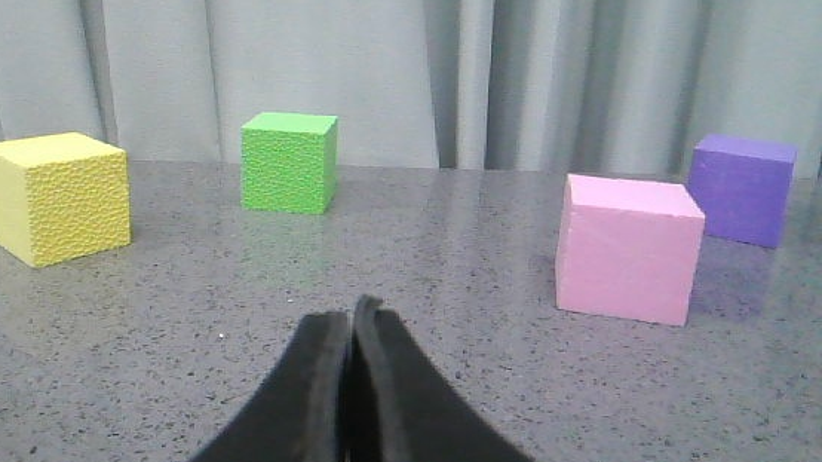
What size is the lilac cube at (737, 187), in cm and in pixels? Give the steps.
Real size: about 7.1 cm
Edge pixels: (729, 238), (746, 140)
Apparent size = sqrt((746 - 729)^2 + (238 - 140)^2) = 99 px
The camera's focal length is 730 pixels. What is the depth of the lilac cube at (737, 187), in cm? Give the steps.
Depth = focal length * real size / apparent size = 730 * 7.1 / 99 = 52.4 cm
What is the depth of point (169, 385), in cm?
30.4
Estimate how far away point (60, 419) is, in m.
0.279
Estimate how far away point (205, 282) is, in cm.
40.2
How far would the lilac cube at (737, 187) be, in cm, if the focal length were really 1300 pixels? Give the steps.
Depth = focal length * real size / apparent size = 1300 * 7.1 / 99 = 93.2 cm
